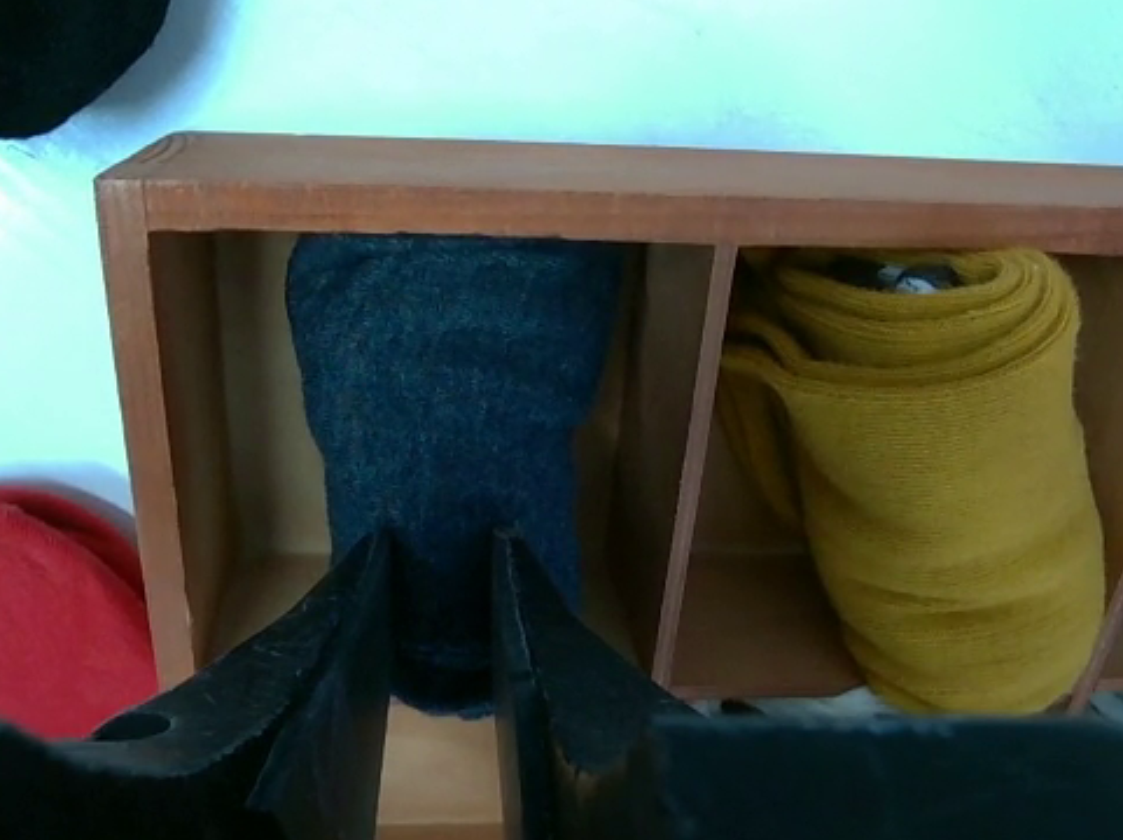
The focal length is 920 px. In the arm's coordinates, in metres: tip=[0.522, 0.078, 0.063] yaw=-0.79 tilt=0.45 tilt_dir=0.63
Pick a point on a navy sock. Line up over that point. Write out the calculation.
Navy sock: at (451, 351)
Where the gripper would land: (441, 552)
Offset right in the image ≈ 0.003 m
Offset up in the image ≈ 0.031 m
Image right, in the arm's axes = (cos(yaw), sin(yaw)) = (cos(-0.79), sin(-0.79)) = (0.704, -0.710)
Image up, in the arm's axes = (-sin(yaw), cos(yaw)) = (0.710, 0.704)
Move = offset right * image right + offset up * image up = 0.003 * (0.704, -0.710) + 0.031 * (0.710, 0.704) = (0.024, 0.020) m
New position = tip + move = (0.522, 0.078) + (0.024, 0.020) = (0.546, 0.098) m
Length of the move = sqrt(0.024^2 + 0.020^2) = 0.031 m
Already lined up (within 0.02 m)? 0.031 >= 0.02, so no
